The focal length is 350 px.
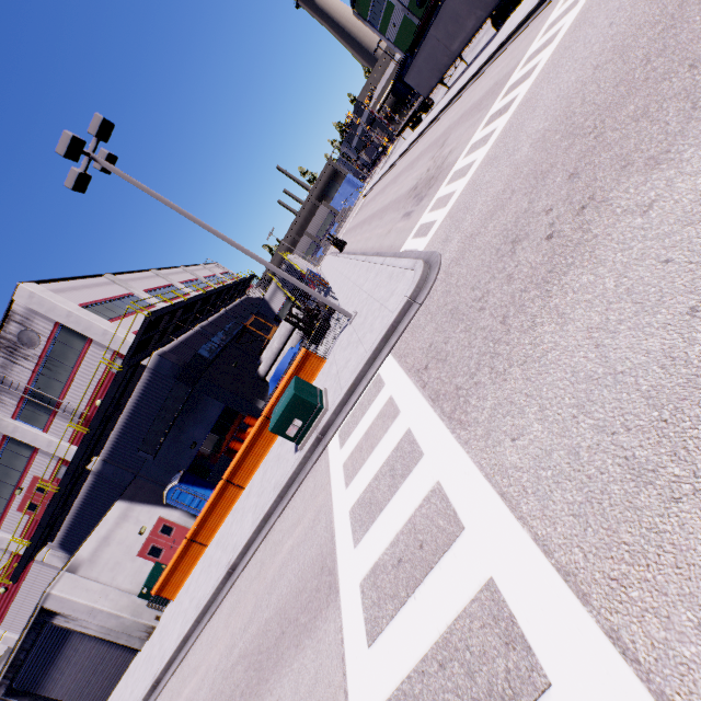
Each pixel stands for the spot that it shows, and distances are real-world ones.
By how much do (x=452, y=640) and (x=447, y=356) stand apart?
3.82m

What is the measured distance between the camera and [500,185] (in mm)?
7891

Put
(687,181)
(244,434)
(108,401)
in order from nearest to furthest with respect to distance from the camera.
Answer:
1. (687,181)
2. (108,401)
3. (244,434)

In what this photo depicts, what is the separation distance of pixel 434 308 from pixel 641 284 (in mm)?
4303

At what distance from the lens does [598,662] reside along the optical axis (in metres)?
2.21

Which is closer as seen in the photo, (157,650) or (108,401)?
(157,650)

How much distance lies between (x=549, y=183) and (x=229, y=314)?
34.0m

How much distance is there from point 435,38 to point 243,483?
30.5 meters

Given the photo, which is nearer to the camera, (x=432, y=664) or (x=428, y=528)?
(x=432, y=664)

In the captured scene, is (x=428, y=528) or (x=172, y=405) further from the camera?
(x=172, y=405)

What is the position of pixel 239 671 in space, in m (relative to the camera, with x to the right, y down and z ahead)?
(-2.11, 6.12, 6.67)

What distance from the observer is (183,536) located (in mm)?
20938

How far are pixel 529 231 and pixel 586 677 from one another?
549 centimetres

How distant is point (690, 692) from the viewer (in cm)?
183

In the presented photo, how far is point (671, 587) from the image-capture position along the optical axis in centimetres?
209

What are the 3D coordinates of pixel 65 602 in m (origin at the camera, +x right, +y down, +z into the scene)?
(-12.30, 10.88, 15.11)

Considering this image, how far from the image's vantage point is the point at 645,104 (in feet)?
15.6

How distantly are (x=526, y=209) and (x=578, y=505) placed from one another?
5198mm

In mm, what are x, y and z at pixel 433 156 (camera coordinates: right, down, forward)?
(4328, -10175, 18344)

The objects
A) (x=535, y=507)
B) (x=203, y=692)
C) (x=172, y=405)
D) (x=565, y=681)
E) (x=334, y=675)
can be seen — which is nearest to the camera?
(x=565, y=681)

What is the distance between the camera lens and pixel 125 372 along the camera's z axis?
17703 mm

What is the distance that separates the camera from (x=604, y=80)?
615 cm

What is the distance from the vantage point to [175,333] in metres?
24.5
